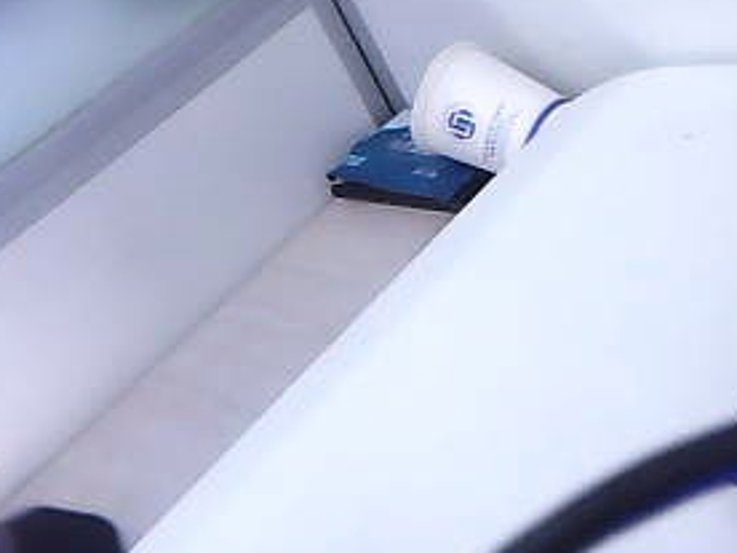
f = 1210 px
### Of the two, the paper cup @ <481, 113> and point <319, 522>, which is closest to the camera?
point <319, 522>

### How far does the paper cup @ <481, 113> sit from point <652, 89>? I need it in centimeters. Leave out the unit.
10.6

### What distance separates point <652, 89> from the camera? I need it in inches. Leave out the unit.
25.9

